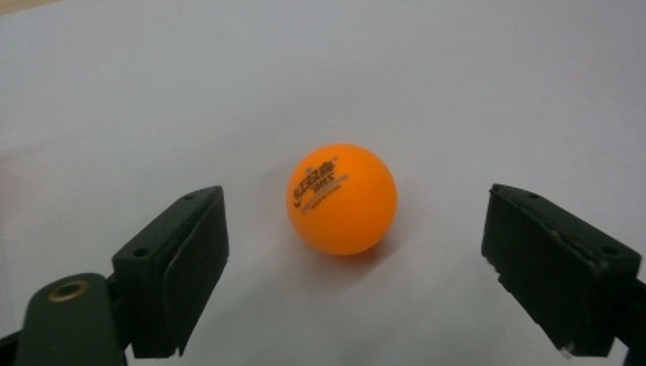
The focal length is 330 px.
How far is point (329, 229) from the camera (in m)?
0.108
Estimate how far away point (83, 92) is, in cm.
17.3
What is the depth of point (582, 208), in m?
0.148
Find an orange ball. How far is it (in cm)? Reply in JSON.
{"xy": [342, 191], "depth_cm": 10.5}
